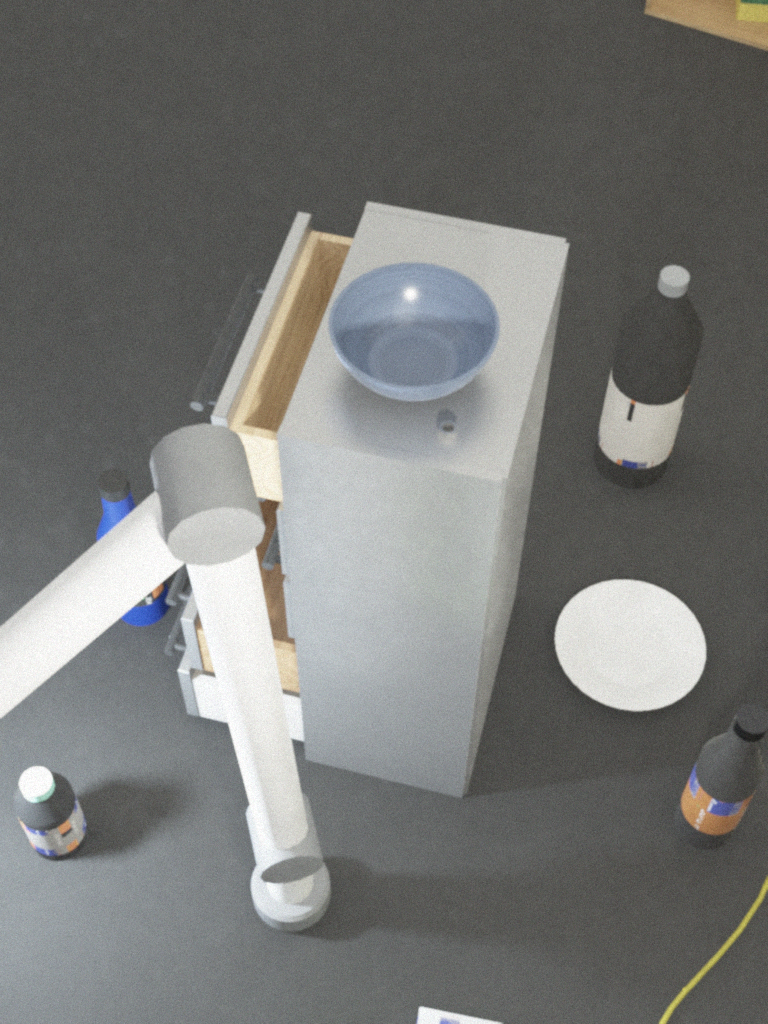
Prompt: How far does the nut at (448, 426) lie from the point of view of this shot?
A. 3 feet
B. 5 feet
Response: A. 3 feet

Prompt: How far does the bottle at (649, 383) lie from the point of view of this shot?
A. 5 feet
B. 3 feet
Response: A. 5 feet

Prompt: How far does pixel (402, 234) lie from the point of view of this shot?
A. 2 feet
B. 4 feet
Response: B. 4 feet

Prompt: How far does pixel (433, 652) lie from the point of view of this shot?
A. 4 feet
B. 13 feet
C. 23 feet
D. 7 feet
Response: A. 4 feet

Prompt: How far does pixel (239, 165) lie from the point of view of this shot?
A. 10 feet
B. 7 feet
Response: B. 7 feet

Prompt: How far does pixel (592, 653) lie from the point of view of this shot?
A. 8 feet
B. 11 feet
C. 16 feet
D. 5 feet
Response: D. 5 feet

